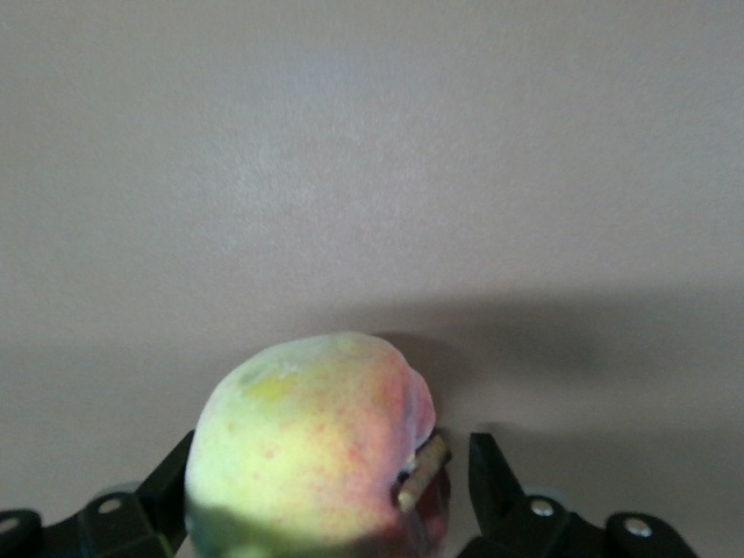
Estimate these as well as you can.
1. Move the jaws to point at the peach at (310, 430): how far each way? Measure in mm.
left by 4 / up by 32
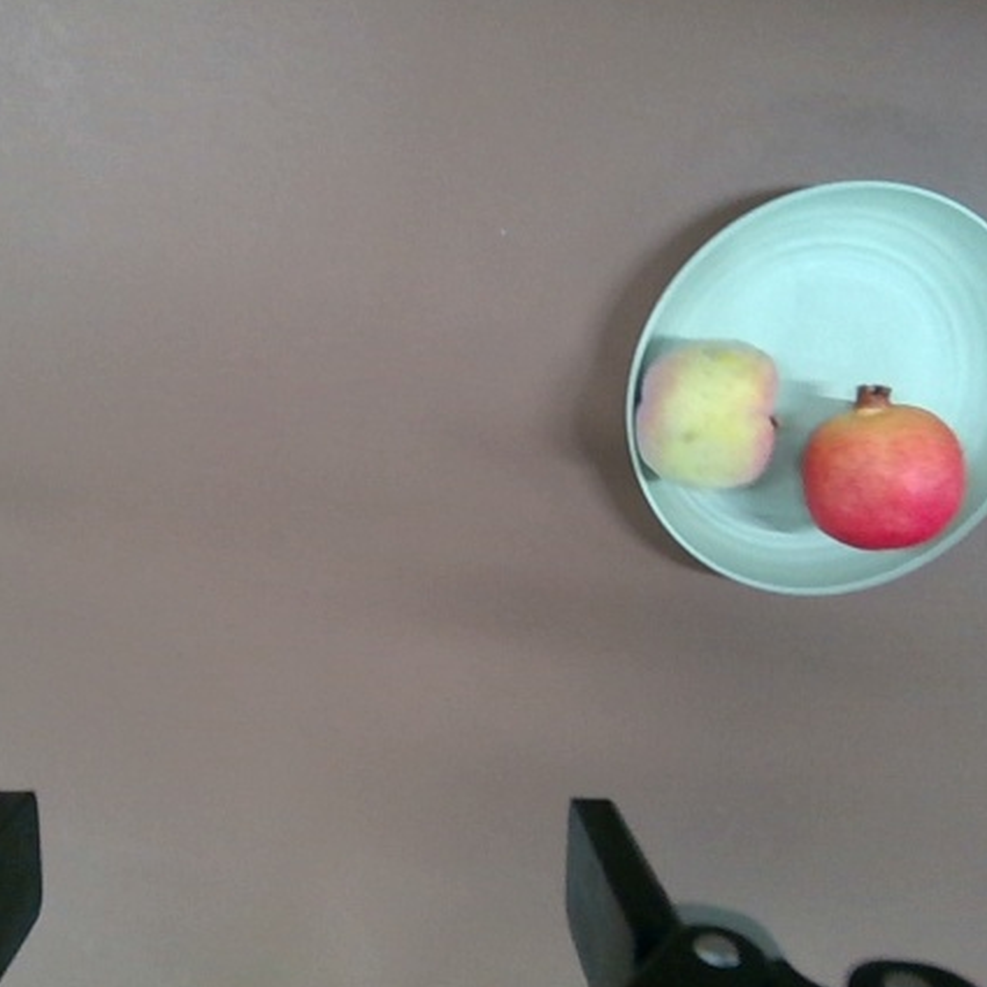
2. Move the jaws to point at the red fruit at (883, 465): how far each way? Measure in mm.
right by 261 / up by 41
